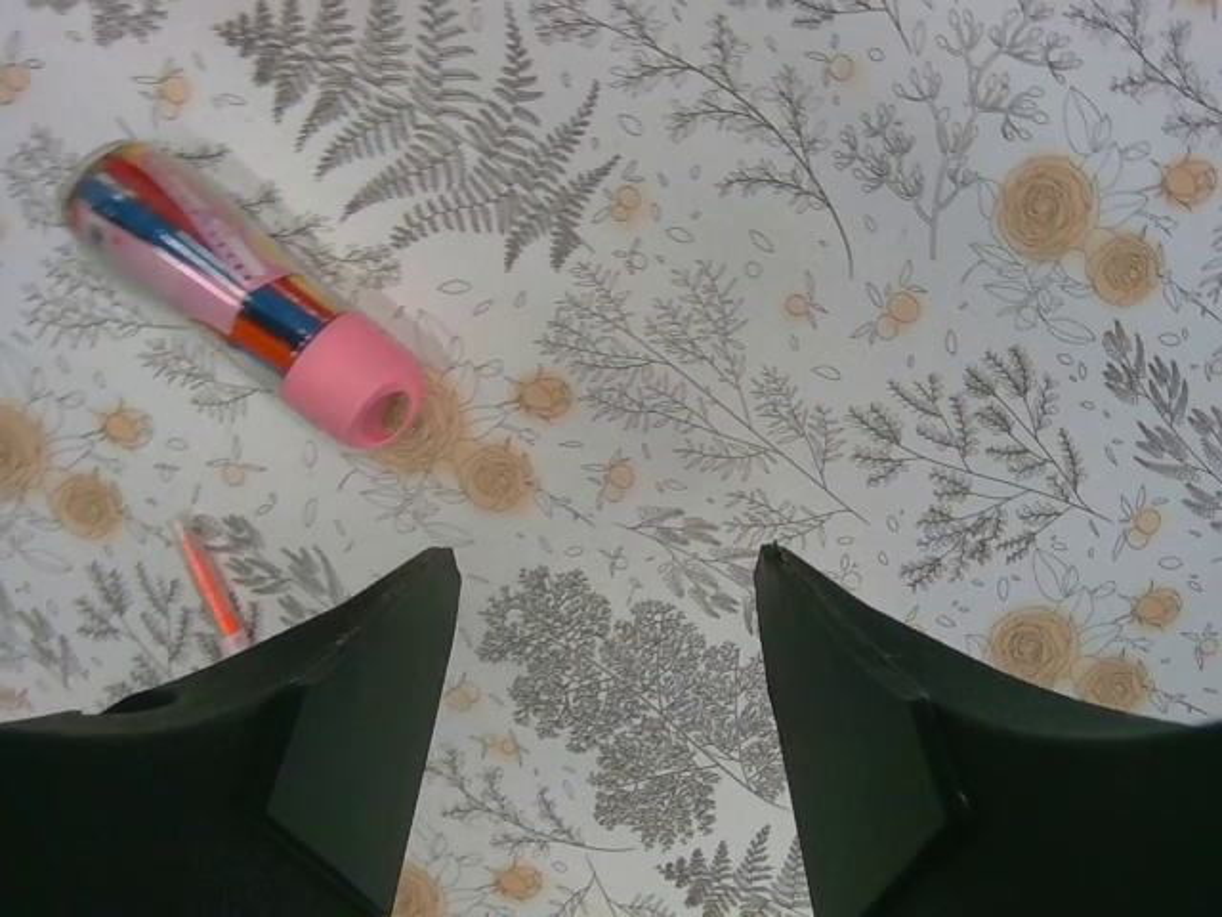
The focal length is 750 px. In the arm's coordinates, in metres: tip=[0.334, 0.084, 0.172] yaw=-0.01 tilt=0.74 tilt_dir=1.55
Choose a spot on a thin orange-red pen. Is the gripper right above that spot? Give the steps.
Thin orange-red pen: at (205, 574)
Going straight down, the gripper lands at: (607, 461)
Offset right in the image ≈ -0.168 m
Offset up in the image ≈ -0.047 m
Image right, in the arm's axes = (cos(yaw), sin(yaw)) = (cos(-0.01), sin(-0.01)) = (1.000, -0.010)
Image up, in the arm's axes = (-sin(yaw), cos(yaw)) = (0.010, 1.000)
Move = offset right * image right + offset up * image up = -0.168 * (1.000, -0.010) + (-0.047) * (0.010, 1.000) = (-0.168, -0.045) m
Target = tip + move = (0.334, 0.084) + (-0.168, -0.045) = (0.166, 0.039) m
Length of the move = sqrt((-0.168)^2 + (-0.045)^2) = 0.174 m
Lined up (within 0.02 m)? 0.174 >= 0.02, so no
